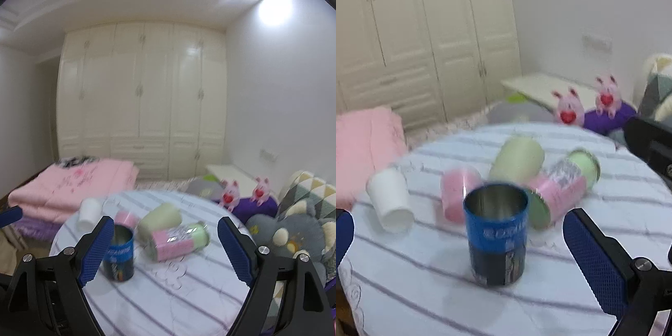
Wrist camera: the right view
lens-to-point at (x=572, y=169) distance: 14.0 inches.
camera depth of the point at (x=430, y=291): 10.7 inches.
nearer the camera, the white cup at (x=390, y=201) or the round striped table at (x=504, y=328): The round striped table.
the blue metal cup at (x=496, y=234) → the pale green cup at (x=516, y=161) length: 7.1 inches.
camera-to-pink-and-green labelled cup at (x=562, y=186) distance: 13.2 inches.
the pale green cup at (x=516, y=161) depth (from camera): 15.5 inches.
